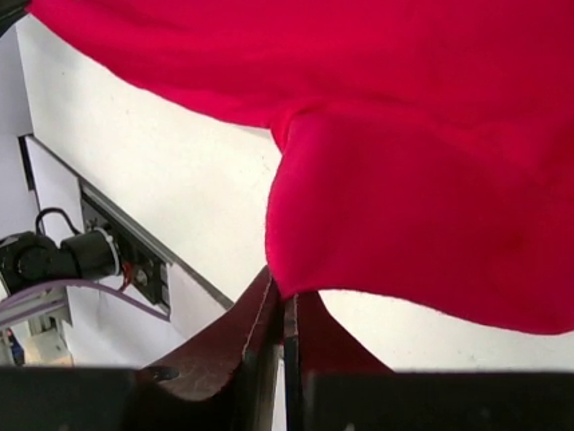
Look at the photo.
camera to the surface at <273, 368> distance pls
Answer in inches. About 3.2in.
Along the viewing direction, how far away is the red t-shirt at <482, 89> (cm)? About 25.2cm.
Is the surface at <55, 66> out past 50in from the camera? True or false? False.
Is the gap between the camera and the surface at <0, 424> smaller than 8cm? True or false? True.
